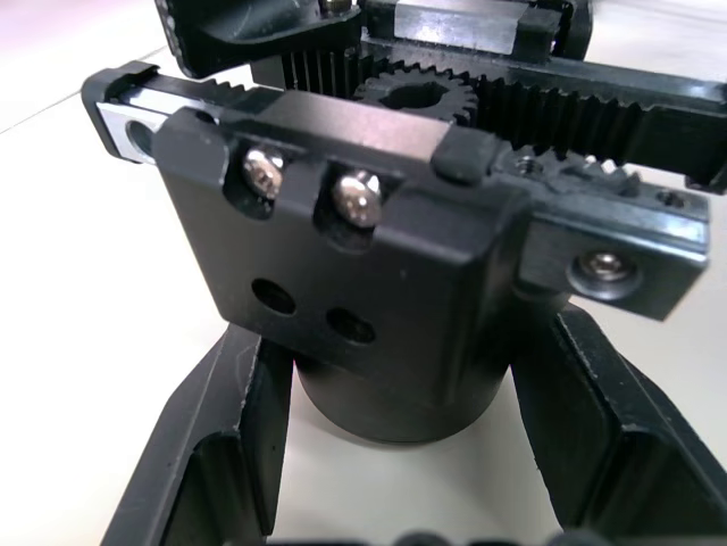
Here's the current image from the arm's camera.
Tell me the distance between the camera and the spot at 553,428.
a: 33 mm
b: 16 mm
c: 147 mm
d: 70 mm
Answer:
d
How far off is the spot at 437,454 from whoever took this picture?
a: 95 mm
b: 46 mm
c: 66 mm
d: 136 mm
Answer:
a
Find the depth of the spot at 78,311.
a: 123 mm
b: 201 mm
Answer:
a
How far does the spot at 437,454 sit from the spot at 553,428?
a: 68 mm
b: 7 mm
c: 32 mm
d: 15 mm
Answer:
c
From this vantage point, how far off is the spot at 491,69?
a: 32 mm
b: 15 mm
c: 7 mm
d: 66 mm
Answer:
d
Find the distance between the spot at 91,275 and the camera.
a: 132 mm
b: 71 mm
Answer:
a
